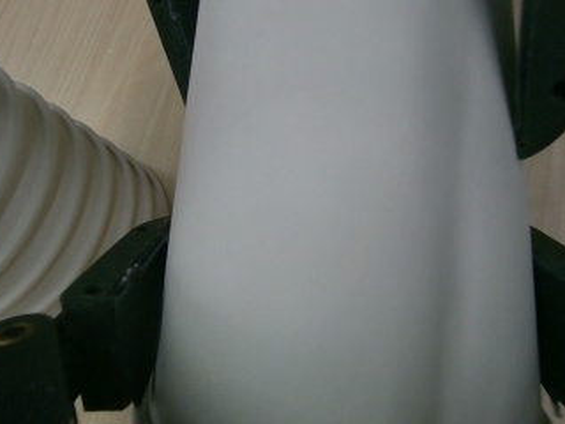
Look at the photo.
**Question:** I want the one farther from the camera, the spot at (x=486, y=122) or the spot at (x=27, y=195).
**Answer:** spot at (x=27, y=195)

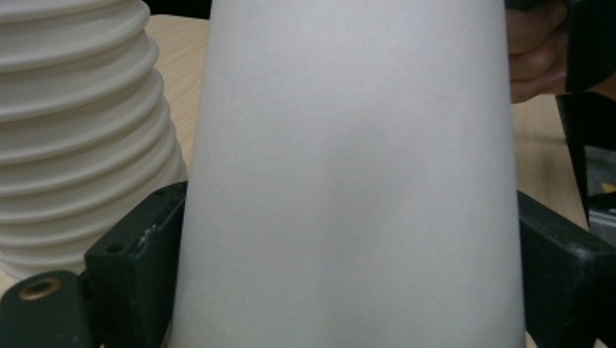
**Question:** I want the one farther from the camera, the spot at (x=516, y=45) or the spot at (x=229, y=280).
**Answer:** spot at (x=516, y=45)

